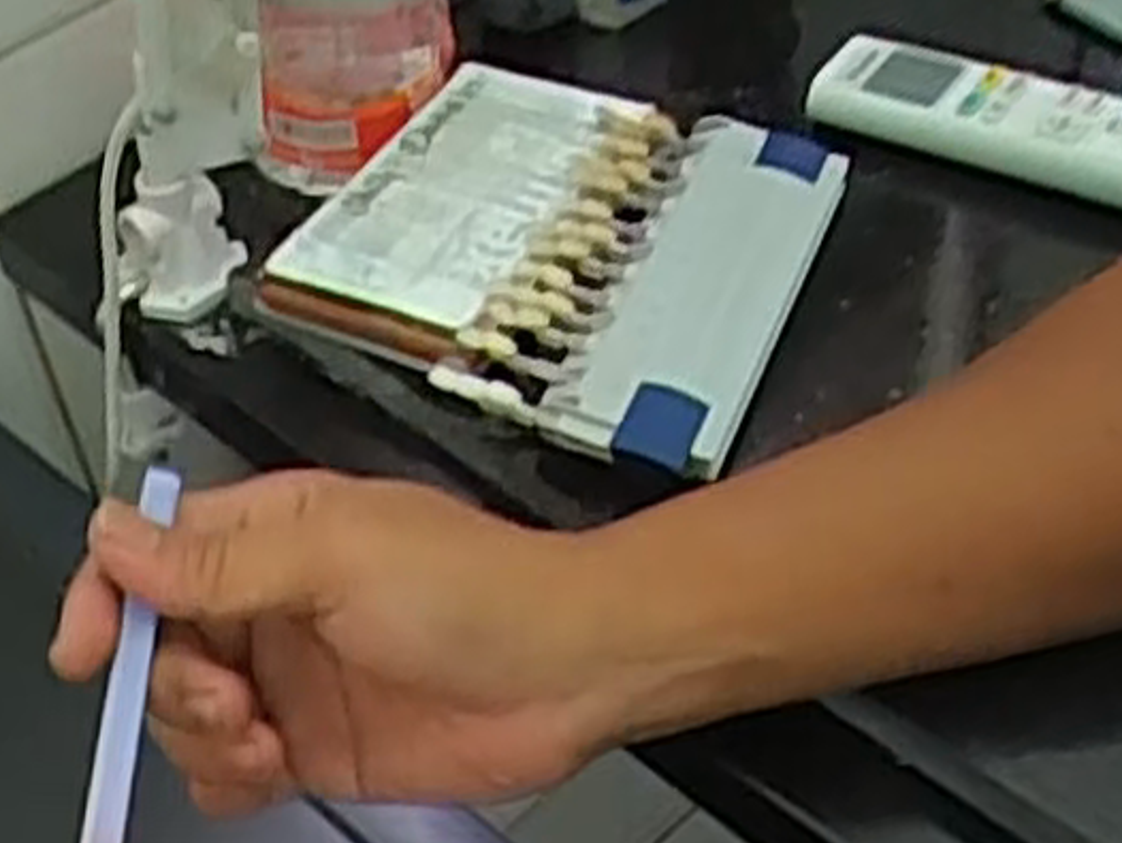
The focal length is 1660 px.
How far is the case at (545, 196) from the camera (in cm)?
59.7
